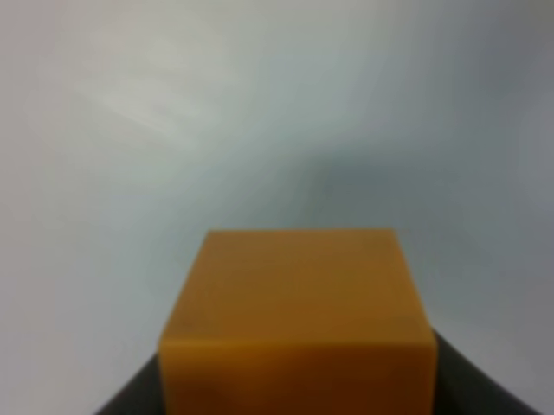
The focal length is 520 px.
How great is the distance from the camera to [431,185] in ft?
0.454

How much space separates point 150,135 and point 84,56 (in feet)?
0.085

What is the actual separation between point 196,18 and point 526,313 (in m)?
0.120

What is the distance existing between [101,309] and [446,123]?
0.109 metres

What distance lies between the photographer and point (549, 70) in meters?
0.130

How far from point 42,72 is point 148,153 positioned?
0.034 metres

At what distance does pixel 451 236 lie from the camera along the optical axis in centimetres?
14.2

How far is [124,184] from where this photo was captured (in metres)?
0.143

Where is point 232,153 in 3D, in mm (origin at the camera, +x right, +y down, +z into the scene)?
(-12, -15, 140)

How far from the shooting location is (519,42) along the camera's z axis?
0.129 metres

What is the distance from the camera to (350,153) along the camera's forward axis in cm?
13.8

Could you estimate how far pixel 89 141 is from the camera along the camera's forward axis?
0.464 ft

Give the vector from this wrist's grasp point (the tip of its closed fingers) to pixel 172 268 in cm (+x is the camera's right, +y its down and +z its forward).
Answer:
(-3.4, -1.4, 2.9)

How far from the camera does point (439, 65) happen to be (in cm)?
13.1

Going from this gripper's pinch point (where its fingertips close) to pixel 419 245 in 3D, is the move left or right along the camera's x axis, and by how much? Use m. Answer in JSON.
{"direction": "right", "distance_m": 0.035}

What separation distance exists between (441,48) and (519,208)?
0.153 ft

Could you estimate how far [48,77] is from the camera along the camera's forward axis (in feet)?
0.455

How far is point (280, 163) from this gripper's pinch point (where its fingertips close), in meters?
0.048

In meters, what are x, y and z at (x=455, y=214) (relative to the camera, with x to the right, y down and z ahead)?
(0.048, 0.001, 0.140)

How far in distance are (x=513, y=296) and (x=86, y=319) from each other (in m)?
0.122

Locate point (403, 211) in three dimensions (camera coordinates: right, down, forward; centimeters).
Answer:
(3.5, 0.0, 14.1)
